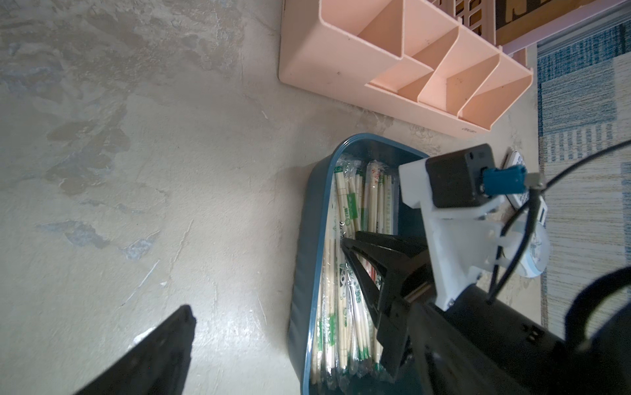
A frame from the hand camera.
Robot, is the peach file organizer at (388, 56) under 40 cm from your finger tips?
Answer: yep
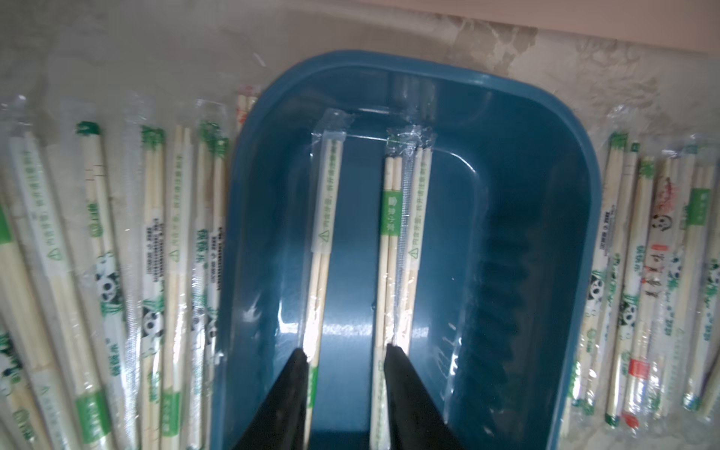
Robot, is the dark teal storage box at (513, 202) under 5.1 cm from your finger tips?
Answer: nope
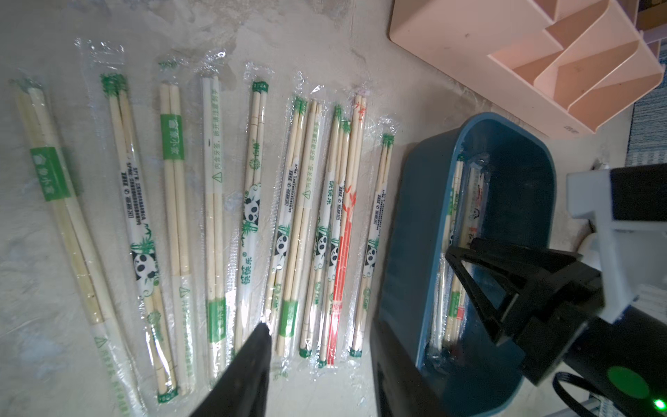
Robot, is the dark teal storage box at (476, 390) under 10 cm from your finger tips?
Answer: nope
